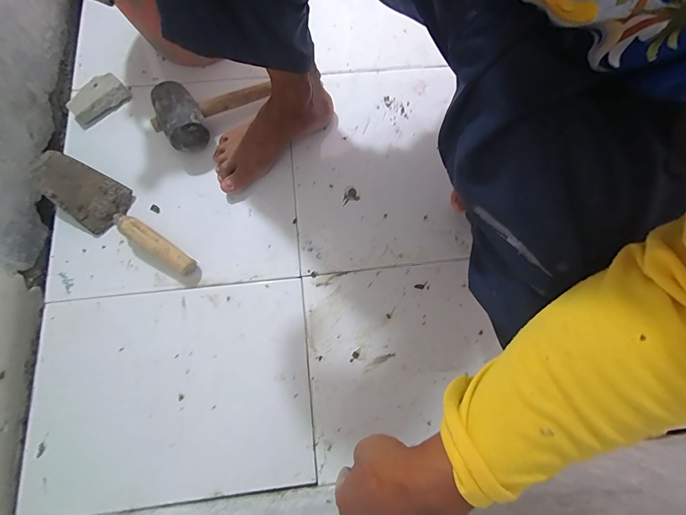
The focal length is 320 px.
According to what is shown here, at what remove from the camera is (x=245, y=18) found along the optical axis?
1.265 ft

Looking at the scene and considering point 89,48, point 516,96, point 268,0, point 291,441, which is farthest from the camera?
point 89,48

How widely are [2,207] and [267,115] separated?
1.418 ft

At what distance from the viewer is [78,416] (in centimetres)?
46.2

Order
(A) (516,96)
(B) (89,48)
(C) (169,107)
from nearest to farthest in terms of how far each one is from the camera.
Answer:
(A) (516,96) → (C) (169,107) → (B) (89,48)

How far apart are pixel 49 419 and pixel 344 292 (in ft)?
1.507

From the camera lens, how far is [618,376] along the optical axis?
0.196 metres

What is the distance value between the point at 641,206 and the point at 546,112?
0.108m

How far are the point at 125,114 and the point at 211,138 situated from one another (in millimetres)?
185

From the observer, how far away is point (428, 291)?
0.534 m

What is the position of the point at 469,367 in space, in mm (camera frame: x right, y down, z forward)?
(195, 169, 499)

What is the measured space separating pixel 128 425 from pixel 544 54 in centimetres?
64.5

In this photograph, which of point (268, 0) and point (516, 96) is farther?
point (268, 0)

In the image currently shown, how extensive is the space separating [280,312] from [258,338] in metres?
0.051

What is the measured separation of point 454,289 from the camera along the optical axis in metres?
0.537

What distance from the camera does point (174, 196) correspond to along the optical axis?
56.5cm

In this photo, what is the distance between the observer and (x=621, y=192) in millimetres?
260

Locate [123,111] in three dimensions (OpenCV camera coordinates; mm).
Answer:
(-411, -272, 606)

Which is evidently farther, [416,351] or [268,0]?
[416,351]

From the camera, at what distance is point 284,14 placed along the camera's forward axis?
380mm

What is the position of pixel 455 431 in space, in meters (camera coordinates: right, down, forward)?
(0.083, 0.128, 0.239)

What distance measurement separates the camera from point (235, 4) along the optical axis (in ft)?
1.207
